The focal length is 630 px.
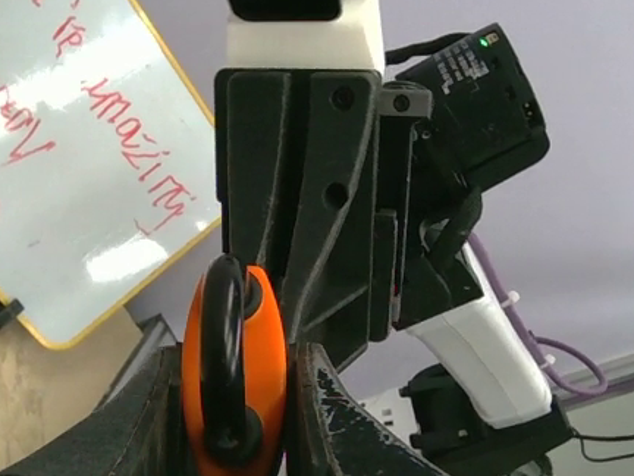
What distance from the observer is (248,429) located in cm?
11.6

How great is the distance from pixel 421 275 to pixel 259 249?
14.9cm

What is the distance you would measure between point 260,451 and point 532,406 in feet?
1.332

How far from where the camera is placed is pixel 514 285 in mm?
790

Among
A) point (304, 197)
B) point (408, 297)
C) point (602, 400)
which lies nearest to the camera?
point (304, 197)

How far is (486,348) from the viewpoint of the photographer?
0.425 metres

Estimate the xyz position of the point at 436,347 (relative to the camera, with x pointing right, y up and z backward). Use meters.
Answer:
(0.078, -0.072, -0.421)

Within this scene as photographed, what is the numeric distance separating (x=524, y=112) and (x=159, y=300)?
0.666 metres

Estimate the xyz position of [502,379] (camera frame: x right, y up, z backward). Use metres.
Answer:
(0.131, -0.101, -0.453)

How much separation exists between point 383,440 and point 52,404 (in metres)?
0.620

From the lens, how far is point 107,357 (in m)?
0.737

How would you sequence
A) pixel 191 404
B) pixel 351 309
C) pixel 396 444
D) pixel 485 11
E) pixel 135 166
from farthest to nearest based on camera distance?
pixel 485 11 → pixel 135 166 → pixel 351 309 → pixel 191 404 → pixel 396 444

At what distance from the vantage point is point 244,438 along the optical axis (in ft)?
0.378

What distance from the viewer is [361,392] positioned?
0.862m

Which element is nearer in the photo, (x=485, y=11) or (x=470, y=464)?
(x=470, y=464)

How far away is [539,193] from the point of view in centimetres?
74.1

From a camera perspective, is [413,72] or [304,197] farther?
[413,72]

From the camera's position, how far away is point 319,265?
0.199 m

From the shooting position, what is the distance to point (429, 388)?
0.546 m

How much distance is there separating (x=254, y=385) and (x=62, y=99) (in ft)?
1.780

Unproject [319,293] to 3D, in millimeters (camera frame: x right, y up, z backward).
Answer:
(0, -19, -213)

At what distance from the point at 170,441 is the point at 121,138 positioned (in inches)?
22.06

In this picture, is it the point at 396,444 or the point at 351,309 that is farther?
the point at 351,309
